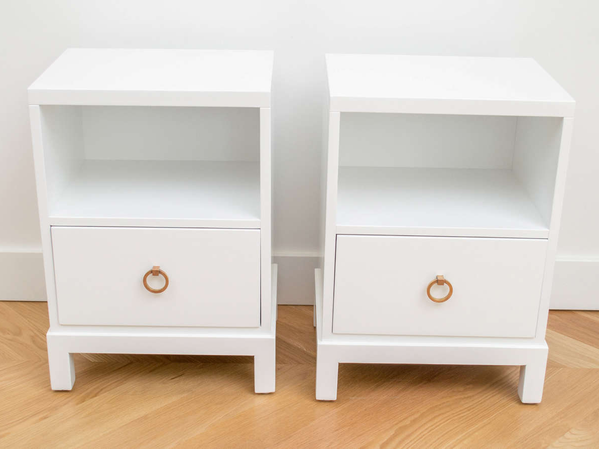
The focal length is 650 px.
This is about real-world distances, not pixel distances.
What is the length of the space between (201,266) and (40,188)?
29 centimetres

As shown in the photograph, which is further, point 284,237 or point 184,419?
point 284,237

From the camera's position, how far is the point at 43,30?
132cm

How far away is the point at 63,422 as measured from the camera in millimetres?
1097

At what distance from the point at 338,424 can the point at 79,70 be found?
0.74 m

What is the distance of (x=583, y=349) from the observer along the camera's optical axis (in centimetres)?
134

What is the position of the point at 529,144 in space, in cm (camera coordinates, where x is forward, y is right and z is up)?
(121, 43, 15)

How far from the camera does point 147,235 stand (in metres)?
1.08

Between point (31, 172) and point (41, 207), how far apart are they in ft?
1.32

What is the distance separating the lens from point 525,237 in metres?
1.07

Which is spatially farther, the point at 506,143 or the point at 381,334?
the point at 506,143

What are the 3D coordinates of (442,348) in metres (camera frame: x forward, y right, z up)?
(1.13, 0.25, -0.22)

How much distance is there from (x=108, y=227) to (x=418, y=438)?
62 cm

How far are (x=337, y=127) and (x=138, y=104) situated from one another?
0.31 metres

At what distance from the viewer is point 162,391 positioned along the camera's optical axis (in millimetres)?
1184

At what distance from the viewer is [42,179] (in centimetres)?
105

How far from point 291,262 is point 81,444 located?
2.00ft

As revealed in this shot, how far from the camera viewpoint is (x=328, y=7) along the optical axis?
131 centimetres

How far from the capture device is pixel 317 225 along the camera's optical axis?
1452 mm

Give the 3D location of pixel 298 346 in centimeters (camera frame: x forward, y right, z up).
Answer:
(134, 0, -25)

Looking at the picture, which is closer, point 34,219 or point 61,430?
point 61,430
